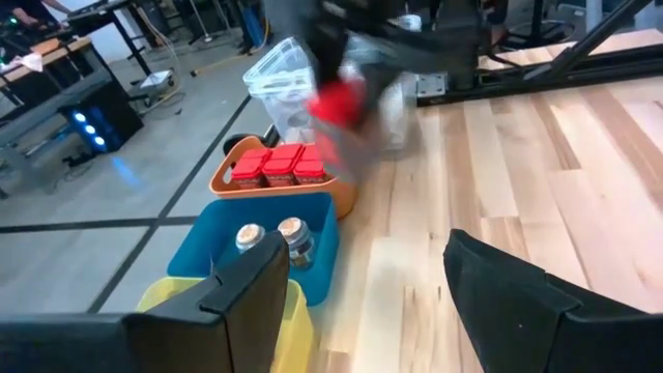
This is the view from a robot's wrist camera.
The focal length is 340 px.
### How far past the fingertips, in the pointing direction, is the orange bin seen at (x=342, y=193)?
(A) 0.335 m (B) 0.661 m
(A)

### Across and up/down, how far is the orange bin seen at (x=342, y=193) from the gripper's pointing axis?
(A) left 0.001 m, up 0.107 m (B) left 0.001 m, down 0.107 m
(B)

